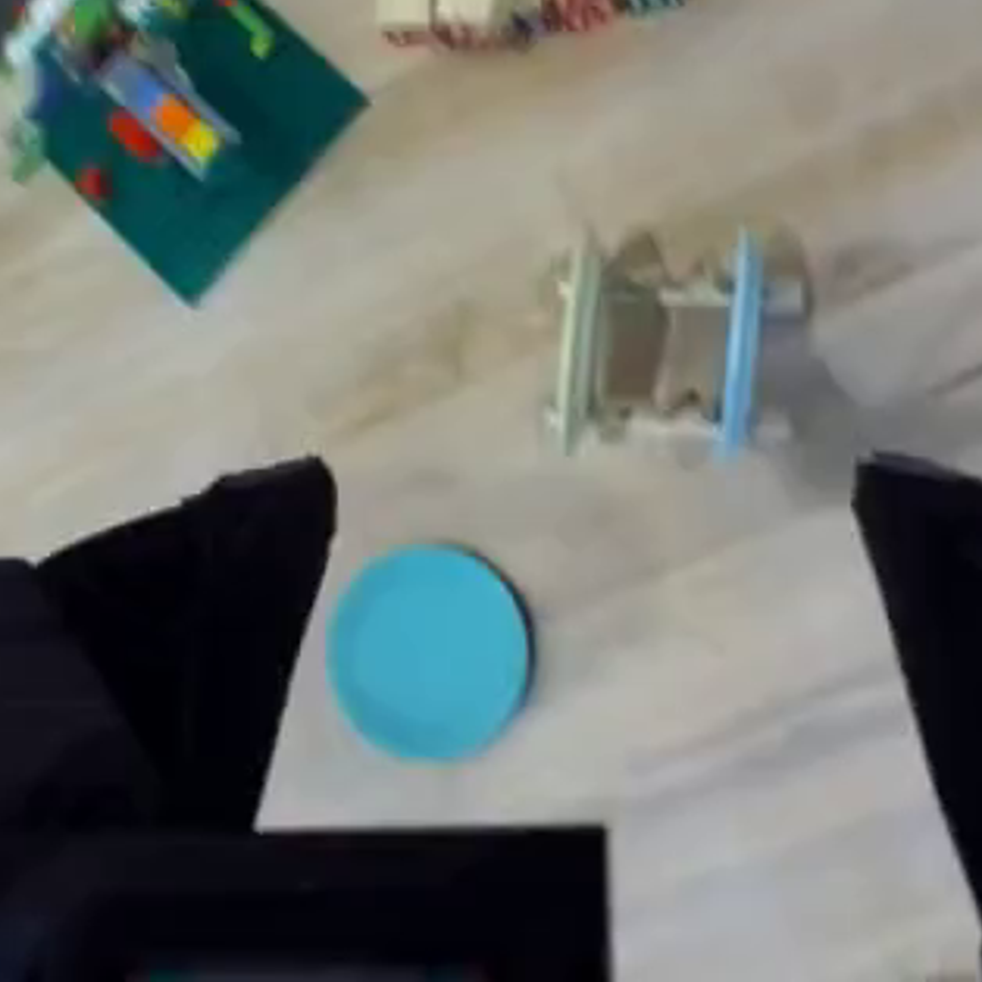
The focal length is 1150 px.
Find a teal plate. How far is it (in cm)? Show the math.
Location: (433, 652)
Edges: (430, 545), (430, 758)
Span in pixels = 758 - 545 = 213 px
Actual span ≈ 11.2 cm
Distance from the camera = focal length × actual span / span in pixels = 1150 × 11.2 / 213 = 60.5 cm
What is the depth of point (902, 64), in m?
0.581
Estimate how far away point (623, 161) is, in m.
0.613
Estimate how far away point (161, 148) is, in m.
0.668
